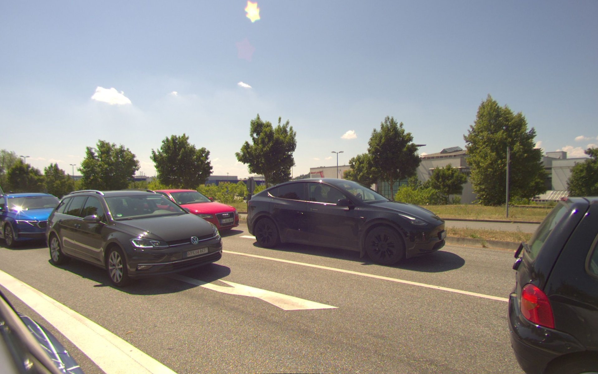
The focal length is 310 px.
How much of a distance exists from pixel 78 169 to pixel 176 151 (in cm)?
1358

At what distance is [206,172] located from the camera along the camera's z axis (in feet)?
127

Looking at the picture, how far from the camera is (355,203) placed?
618 cm

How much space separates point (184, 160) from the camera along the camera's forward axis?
37.4m

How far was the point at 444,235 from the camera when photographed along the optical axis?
573 cm

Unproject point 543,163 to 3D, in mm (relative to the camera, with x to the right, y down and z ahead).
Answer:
(18731, -1667, 23418)

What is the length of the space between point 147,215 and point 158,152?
32895 millimetres

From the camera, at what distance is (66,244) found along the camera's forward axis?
570 cm

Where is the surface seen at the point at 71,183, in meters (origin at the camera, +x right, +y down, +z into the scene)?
(-41.53, -0.48, 57.80)

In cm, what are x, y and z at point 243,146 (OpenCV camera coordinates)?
(-477, -359, 2900)

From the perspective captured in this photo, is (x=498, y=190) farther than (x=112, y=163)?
No

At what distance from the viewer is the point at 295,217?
6809 mm

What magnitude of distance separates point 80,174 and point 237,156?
80.2 ft

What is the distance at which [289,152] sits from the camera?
3001 centimetres

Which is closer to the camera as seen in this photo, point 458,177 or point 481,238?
point 481,238

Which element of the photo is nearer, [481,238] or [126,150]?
[481,238]

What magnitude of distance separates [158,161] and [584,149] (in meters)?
47.3

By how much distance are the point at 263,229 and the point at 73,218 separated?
380 cm

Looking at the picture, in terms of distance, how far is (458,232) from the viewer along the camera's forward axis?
7.93 m

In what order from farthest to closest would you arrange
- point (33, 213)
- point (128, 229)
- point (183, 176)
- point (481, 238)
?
point (183, 176), point (33, 213), point (481, 238), point (128, 229)

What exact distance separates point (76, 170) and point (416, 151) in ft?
134

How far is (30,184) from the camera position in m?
41.9

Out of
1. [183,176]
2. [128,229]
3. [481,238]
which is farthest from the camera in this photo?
[183,176]
